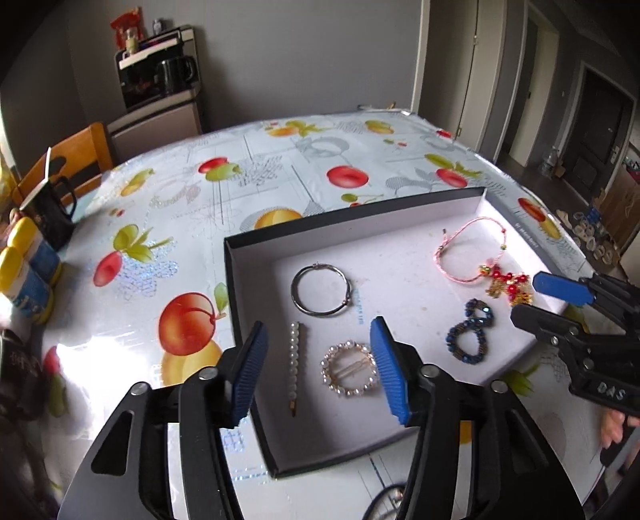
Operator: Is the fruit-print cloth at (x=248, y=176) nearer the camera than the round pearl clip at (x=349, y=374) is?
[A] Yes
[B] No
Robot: B
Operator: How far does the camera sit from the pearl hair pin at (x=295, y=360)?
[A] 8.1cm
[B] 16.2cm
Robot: B
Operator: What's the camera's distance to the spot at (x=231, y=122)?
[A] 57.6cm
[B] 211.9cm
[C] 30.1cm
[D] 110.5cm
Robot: D
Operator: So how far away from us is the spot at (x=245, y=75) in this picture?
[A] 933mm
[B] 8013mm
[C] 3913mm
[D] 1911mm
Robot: A
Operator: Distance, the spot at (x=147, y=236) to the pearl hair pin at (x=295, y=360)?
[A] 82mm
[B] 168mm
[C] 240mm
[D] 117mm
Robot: C
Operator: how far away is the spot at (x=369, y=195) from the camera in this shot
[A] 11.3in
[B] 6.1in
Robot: A
